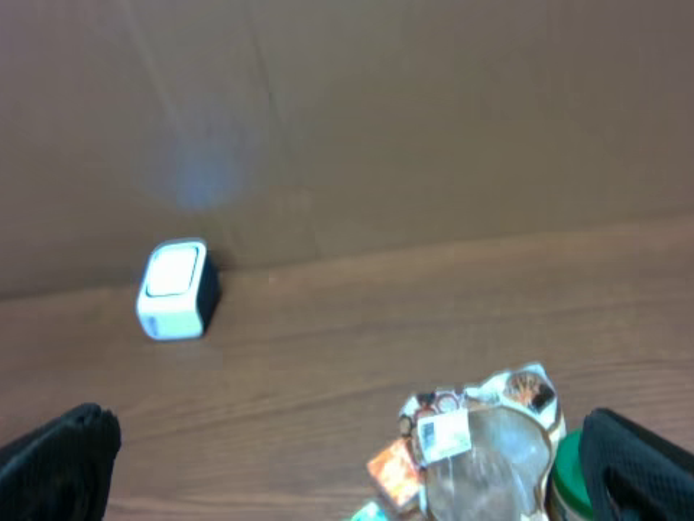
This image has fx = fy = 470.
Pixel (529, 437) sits 363 mm from the camera.
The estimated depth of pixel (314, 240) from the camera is 738 mm.
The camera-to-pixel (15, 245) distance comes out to 806 mm.
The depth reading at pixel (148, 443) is 542 mm.
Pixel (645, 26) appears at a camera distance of 517 mm.
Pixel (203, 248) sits 689 mm from the camera.
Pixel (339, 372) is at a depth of 562 mm.
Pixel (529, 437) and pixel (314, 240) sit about 455 mm from each other.
